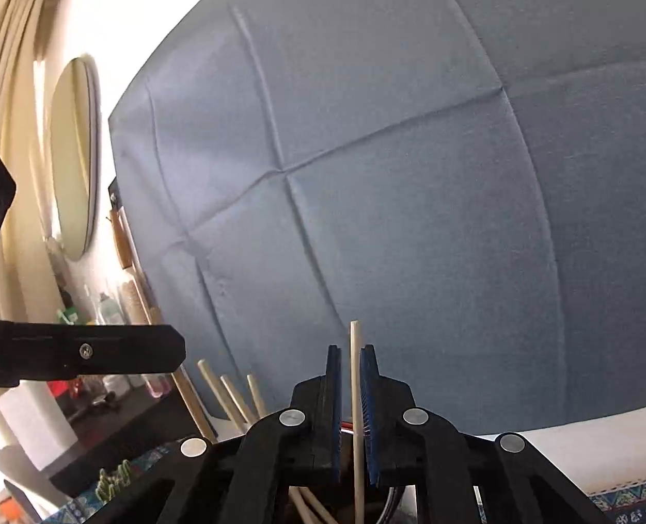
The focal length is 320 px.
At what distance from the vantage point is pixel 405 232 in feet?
0.82

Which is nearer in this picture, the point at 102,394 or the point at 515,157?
the point at 515,157

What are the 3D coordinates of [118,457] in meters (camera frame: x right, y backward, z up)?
(-0.354, -0.376, -0.321)

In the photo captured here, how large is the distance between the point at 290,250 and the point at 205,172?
152 millimetres

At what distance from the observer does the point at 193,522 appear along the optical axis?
4.4 centimetres

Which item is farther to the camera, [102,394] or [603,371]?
[102,394]

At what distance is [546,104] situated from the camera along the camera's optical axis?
0.542ft

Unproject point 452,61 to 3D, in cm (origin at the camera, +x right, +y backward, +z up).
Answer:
(9.5, -19.2, 15.6)

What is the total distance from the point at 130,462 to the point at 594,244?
2.221 ft

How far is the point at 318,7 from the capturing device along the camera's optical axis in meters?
0.23

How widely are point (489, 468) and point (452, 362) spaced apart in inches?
8.56

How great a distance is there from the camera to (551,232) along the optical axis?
0.616 ft

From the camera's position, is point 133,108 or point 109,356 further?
point 133,108

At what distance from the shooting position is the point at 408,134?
227 mm

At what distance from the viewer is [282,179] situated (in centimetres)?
29.8

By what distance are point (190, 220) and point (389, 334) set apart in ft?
0.94

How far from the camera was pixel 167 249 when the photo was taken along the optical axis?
0.44 m
